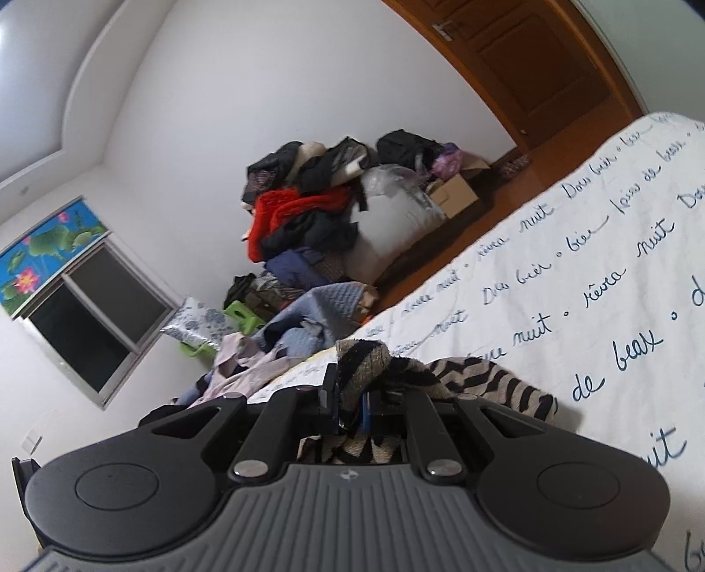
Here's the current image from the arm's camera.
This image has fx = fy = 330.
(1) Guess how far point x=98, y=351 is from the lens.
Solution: 6.1 ft.
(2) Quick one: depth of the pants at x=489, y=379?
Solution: 0.7 ft.
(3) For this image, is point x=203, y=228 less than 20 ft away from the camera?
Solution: Yes.
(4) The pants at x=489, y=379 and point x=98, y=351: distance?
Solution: 8.5 ft.
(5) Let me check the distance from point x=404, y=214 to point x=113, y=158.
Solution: 9.3 ft.
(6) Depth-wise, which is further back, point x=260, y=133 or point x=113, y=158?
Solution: Point x=113, y=158.
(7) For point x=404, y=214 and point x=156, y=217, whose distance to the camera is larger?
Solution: Point x=156, y=217.
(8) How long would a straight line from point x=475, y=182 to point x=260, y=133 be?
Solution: 4.8 ft.
